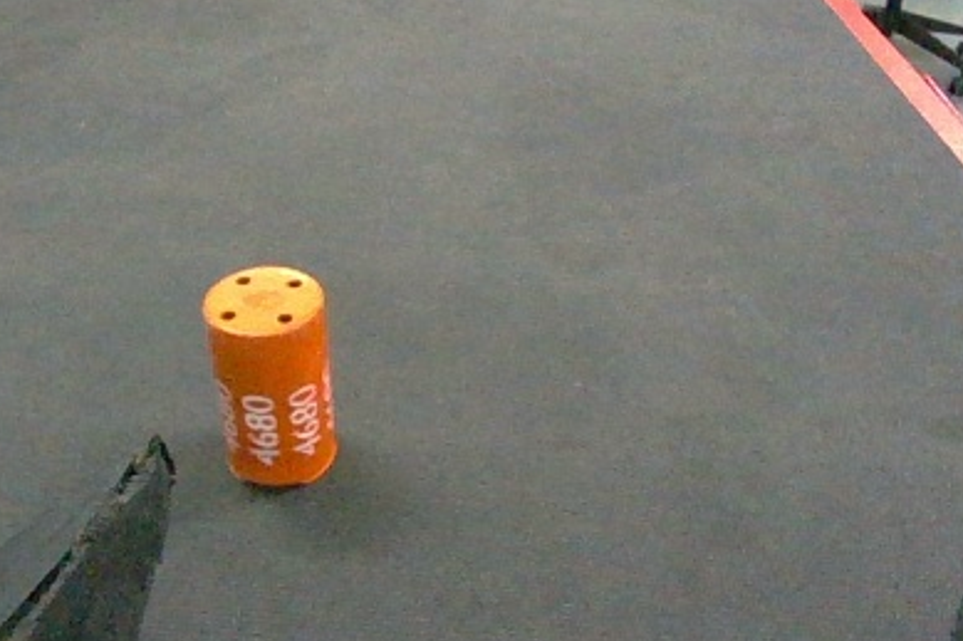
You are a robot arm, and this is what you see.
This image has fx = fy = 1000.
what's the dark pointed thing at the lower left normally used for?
It looks like a gripper finger, which is normally used to grasp and hold objects.

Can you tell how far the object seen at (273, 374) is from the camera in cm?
Roughly 36.5 centimeters.

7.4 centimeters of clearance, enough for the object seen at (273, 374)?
Yes.

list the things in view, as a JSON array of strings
["orange cylinder with white 4680 markings and four holes in its top", "dark pointed gripper finger", "dark grey surface", "red strip along the edge", "black legs or frame in the top right corner"]

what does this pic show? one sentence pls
An orange cylinder printed with 4680 in white stands upright on a dark grey surface, with a dark pointed gripper finger at the lower left and a red strip at the upper right.

